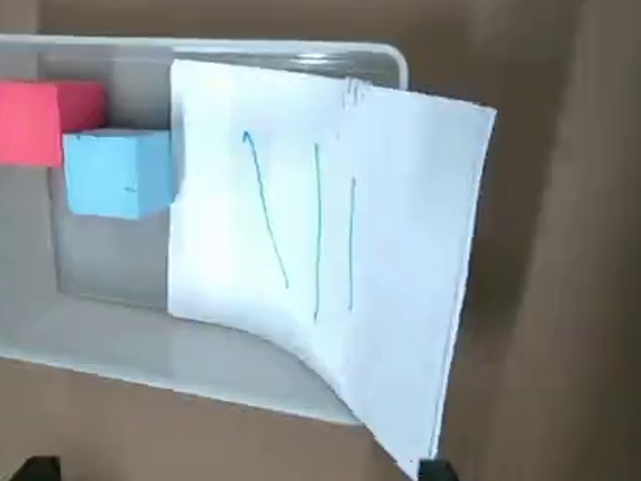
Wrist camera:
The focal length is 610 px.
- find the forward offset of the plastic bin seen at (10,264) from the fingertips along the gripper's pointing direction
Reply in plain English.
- To be level with the plastic bin seen at (10,264), the gripper must still advance 34.6cm.
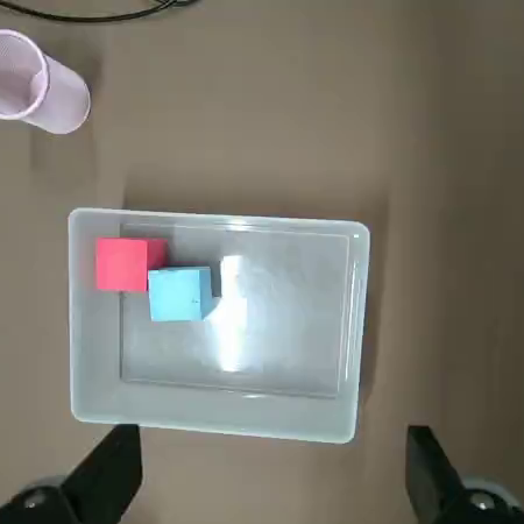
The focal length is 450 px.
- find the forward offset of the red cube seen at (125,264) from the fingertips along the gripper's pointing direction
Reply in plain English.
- To be level with the red cube seen at (125,264), the gripper must still advance 36.9cm.
